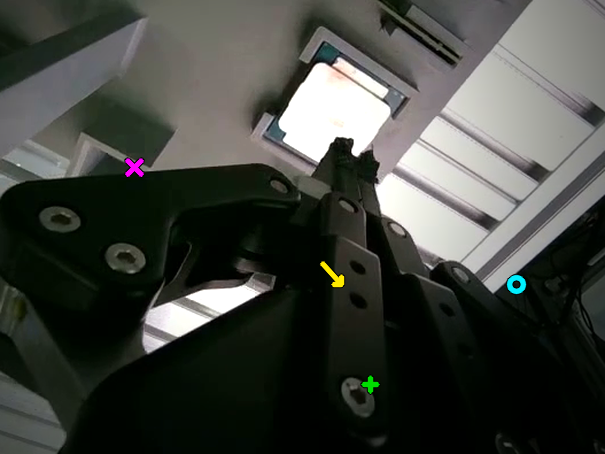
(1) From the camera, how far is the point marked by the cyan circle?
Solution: 123.1 centimetres
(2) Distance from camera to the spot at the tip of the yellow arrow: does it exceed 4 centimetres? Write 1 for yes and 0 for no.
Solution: 1
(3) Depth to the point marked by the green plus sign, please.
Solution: 6.7 centimetres
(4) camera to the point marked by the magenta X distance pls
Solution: 20.5 centimetres
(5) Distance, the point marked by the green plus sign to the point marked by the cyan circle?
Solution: 130.2 centimetres
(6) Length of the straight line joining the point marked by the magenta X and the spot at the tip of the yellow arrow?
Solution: 15.0 centimetres
